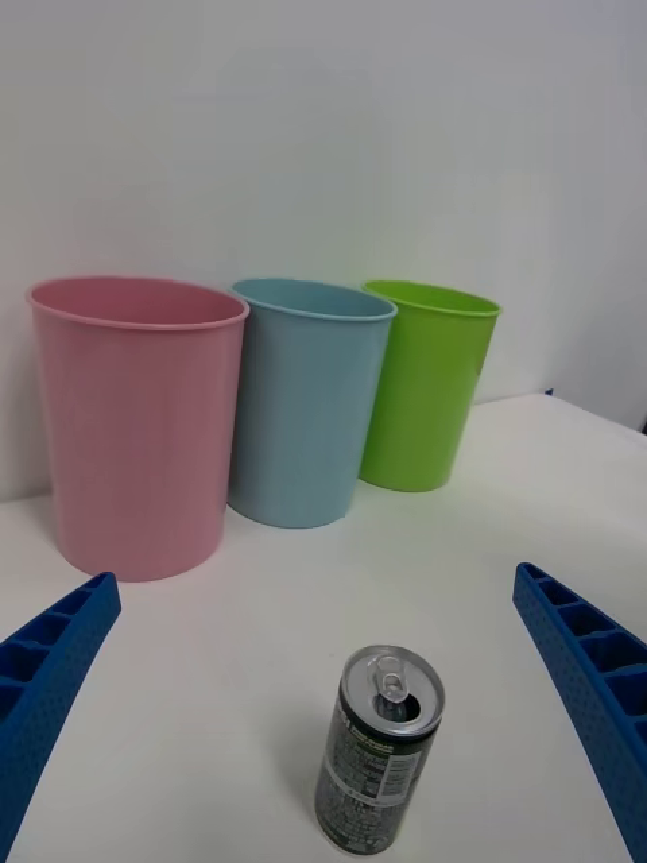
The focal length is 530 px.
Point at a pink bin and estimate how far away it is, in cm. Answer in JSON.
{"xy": [140, 406], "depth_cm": 37.4}
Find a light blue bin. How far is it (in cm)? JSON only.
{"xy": [309, 372], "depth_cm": 46.7}
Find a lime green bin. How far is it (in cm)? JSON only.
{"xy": [434, 358], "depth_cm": 56.6}
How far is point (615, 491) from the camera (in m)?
0.713
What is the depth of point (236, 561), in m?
0.487
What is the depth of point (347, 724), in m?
0.253
